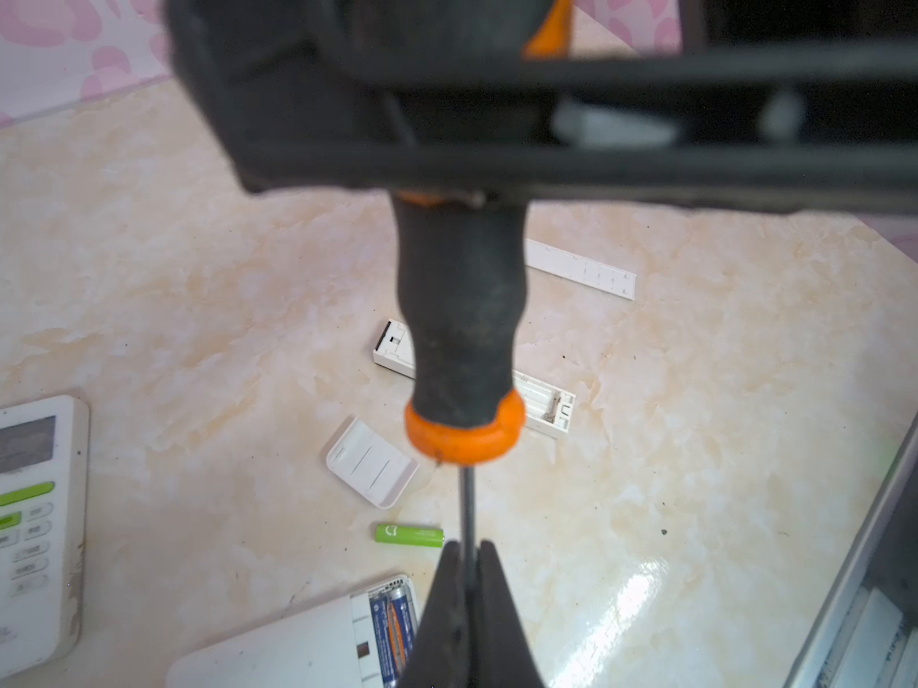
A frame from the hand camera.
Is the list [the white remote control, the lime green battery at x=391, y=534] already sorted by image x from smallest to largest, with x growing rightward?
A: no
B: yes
B

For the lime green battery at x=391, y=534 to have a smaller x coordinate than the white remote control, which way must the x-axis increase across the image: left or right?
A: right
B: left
B

